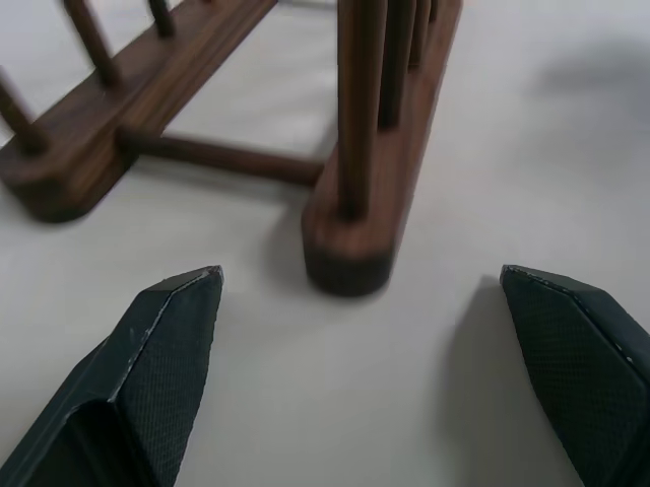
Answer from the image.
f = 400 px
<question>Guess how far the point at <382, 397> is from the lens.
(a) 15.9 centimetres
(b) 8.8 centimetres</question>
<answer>(b)</answer>
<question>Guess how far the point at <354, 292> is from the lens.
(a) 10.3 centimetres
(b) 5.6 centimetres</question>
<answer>(a)</answer>
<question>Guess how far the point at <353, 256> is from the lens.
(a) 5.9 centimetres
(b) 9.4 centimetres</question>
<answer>(b)</answer>
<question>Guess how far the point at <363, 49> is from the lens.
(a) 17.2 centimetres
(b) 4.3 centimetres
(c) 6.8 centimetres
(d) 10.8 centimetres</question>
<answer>(c)</answer>
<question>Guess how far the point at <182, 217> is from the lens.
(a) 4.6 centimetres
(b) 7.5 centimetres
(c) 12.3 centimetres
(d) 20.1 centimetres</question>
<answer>(c)</answer>
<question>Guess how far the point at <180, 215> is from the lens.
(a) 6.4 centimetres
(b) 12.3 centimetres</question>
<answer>(b)</answer>
